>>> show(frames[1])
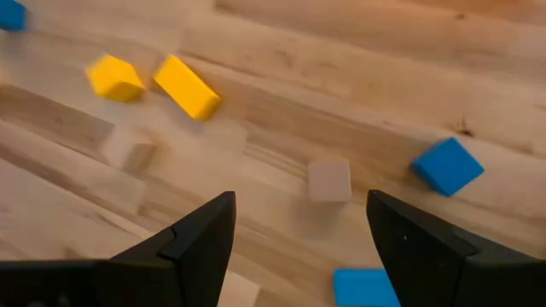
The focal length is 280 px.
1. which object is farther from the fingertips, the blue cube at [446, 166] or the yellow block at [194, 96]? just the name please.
yellow block
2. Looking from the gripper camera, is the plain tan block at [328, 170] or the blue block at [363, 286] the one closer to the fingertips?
plain tan block
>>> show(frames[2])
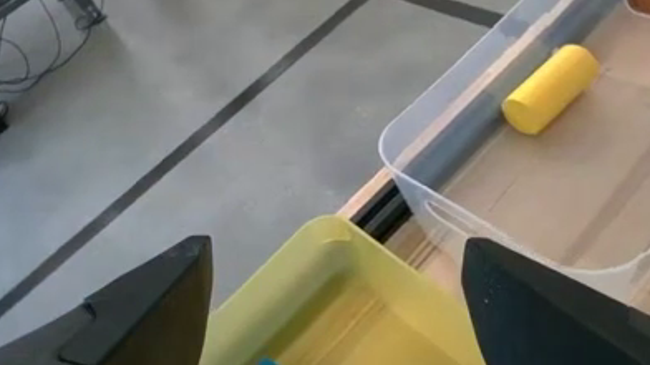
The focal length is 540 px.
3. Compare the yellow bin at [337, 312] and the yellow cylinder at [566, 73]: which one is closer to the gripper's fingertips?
yellow bin
